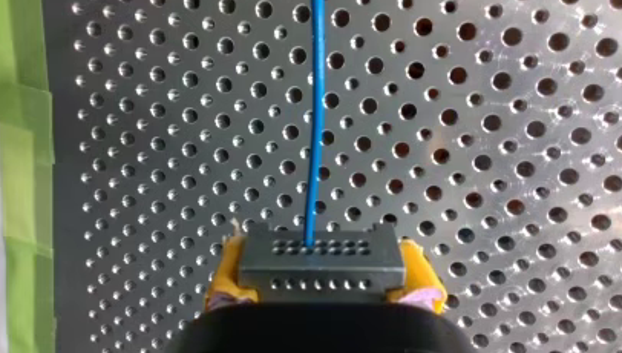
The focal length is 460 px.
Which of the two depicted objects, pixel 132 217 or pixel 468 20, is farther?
pixel 132 217

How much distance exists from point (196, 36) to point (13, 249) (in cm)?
21.0

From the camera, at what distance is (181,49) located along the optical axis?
255 millimetres

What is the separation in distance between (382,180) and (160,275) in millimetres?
159

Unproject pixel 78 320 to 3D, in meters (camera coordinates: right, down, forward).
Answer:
(-0.165, 0.102, 0.329)

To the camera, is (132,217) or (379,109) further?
(132,217)

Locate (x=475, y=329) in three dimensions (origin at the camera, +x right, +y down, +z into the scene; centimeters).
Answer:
(9.2, 8.5, 25.7)

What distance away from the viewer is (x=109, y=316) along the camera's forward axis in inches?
12.64

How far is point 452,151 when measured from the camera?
0.234 metres

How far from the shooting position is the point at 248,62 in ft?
0.813

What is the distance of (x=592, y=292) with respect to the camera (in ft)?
0.773

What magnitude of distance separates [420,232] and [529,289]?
0.209 ft

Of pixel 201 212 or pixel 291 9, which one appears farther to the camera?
pixel 201 212

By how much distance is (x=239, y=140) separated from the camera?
0.265 m

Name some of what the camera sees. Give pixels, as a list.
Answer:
- connector (322, 260)

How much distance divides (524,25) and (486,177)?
0.073 metres

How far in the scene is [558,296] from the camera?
0.790 ft

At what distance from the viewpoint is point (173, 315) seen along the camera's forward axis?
1.007 ft
